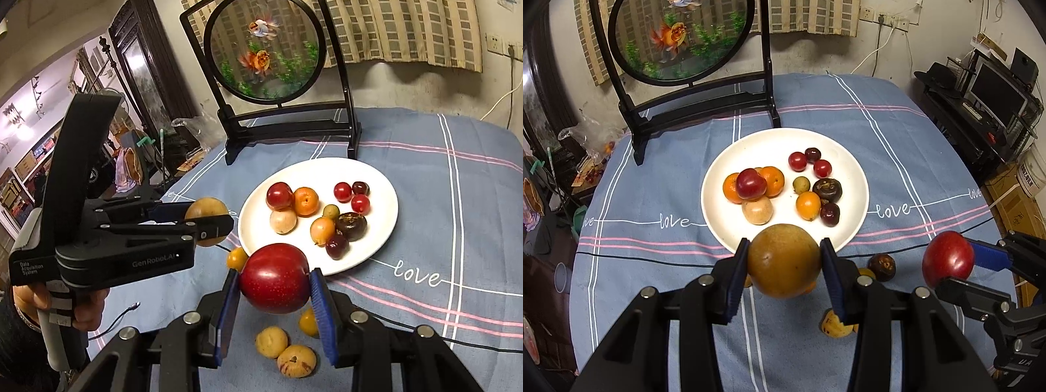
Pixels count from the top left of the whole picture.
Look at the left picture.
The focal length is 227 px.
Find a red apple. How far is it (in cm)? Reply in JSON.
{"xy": [275, 278], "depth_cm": 10.4}
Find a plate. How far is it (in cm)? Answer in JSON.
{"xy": [382, 197], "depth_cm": 32.8}
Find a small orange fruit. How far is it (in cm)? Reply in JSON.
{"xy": [237, 258], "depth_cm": 32.8}
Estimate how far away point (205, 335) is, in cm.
6.8
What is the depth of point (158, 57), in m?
1.116
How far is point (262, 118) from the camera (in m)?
0.762
